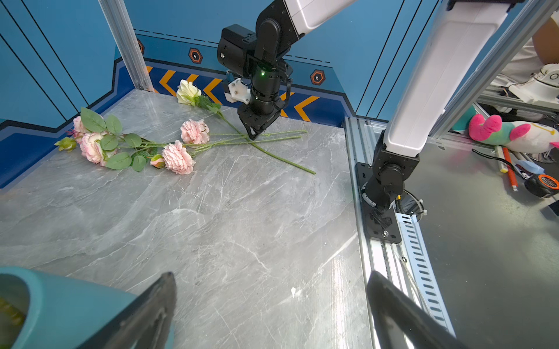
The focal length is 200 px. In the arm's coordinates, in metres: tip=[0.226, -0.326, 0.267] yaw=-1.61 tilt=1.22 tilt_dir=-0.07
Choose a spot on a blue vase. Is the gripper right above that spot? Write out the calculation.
Blue vase: pixel (70, 307)
Going straight down, the gripper lands at: (257, 340)
Offset right in the image: about -0.127 m
Offset up in the image: about 0.002 m
Image right, in the arm's axes = (cos(yaw), sin(yaw)) = (cos(-1.61), sin(-1.61)) = (-0.039, -0.999)
Image up, in the arm's axes = (-sin(yaw), cos(yaw)) = (0.999, -0.039)
Move = offset right * image right + offset up * image up = -0.127 * (-0.039, -0.999) + 0.002 * (0.999, -0.039) = (0.007, 0.127) m
New position = tip + move = (0.226, -0.326) + (0.007, 0.127) = (0.233, -0.199) m
Length of the move = sqrt(0.007^2 + 0.127^2) = 0.127 m
Lined up (within 0.02 m)? 0.127 >= 0.02, so no
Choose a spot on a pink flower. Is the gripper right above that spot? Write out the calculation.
Pink flower: pixel (179, 163)
Going straight down, the gripper lands at: (257, 340)
Offset right in the image: about -0.178 m
Offset up in the image: about 0.275 m
Image right, in the arm's axes = (cos(yaw), sin(yaw)) = (cos(-1.61), sin(-1.61)) = (-0.039, -0.999)
Image up, in the arm's axes = (-sin(yaw), cos(yaw)) = (0.999, -0.039)
Move = offset right * image right + offset up * image up = -0.178 * (-0.039, -0.999) + 0.275 * (0.999, -0.039) = (0.282, 0.167) m
New position = tip + move = (0.226, -0.326) + (0.282, 0.167) = (0.508, -0.159) m
Length of the move = sqrt(0.282^2 + 0.167^2) = 0.328 m
Lined up (within 0.02 m)? 0.328 >= 0.02, so no
